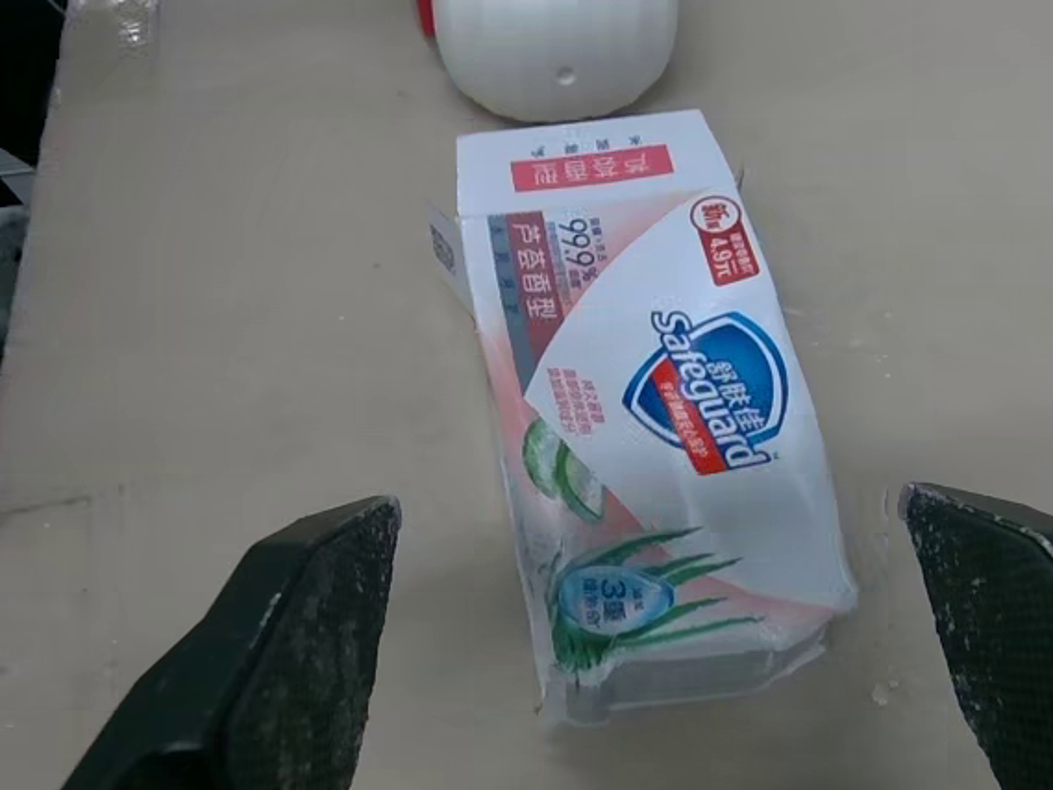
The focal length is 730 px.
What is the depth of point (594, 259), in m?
0.14
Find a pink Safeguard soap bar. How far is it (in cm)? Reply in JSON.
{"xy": [685, 565], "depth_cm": 11.6}
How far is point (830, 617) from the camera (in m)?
0.12
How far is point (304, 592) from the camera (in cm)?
7.1
